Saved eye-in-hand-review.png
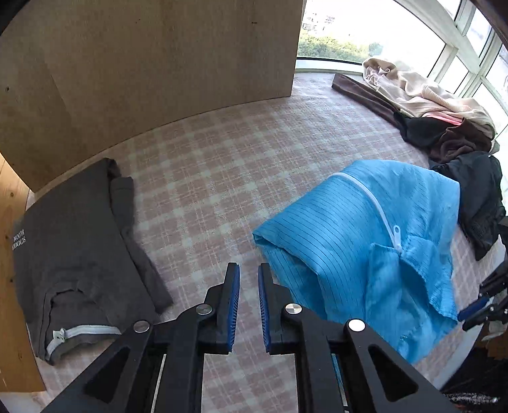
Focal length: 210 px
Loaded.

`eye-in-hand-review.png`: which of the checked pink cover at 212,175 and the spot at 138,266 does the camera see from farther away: The checked pink cover at 212,175 lies farther out.
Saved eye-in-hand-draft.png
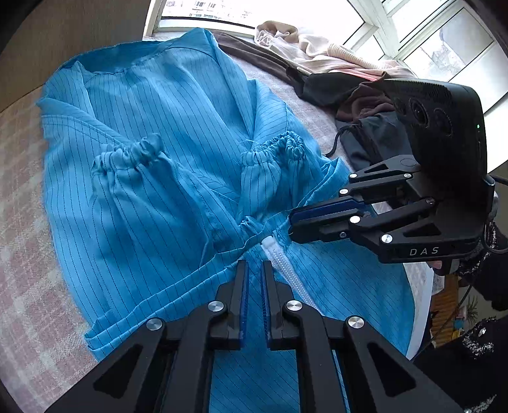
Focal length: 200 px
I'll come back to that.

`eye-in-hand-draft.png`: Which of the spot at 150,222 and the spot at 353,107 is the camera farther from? The spot at 353,107, it's more distant.
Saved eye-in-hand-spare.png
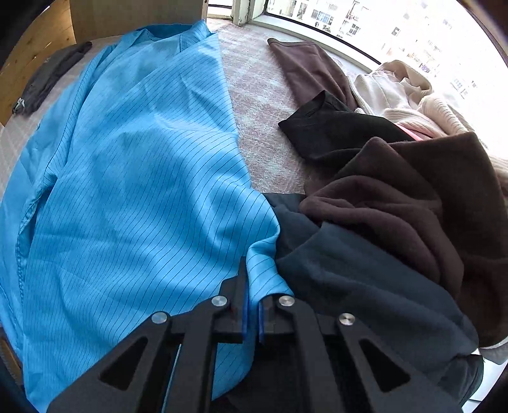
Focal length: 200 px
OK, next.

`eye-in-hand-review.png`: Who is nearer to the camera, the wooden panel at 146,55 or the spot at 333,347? I'd say the spot at 333,347.
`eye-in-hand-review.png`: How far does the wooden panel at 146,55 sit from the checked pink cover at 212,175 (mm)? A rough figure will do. Estimated: 208mm.
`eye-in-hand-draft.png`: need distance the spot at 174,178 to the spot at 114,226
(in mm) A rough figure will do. approx 48mm
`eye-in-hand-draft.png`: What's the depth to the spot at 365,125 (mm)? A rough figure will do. 269mm or so.
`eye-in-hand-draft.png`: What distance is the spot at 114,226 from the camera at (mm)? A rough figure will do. Approximately 98mm.
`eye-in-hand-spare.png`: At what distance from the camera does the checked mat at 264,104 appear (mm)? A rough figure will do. It's roughly 211mm from the lens.
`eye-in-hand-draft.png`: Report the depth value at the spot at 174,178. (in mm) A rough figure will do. Around 113mm.
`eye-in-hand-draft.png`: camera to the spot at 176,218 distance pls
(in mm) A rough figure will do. It's 115mm away.
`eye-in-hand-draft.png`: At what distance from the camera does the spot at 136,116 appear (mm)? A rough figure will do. Somewhere near 122mm.
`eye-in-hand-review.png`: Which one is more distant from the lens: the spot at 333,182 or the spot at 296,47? I think the spot at 296,47.
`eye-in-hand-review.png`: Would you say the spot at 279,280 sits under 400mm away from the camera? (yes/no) yes
